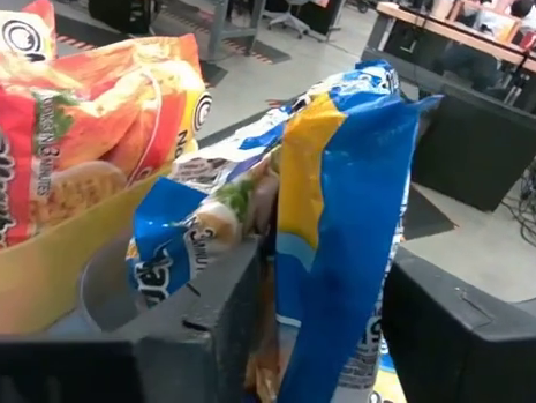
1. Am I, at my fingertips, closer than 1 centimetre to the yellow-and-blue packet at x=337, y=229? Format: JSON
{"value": false}
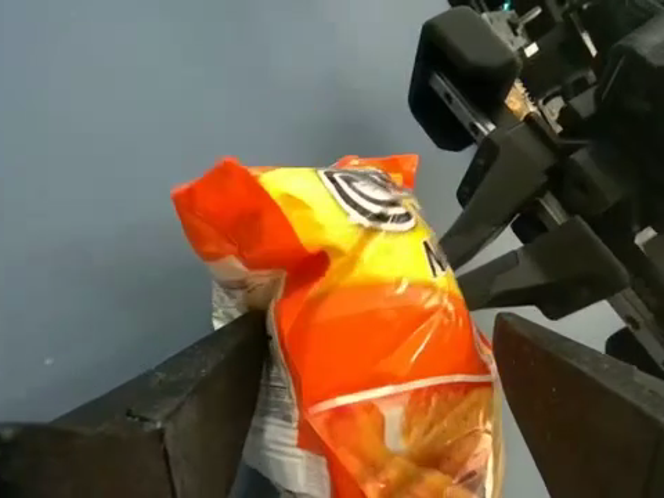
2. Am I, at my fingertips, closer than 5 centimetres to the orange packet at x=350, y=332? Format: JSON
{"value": true}
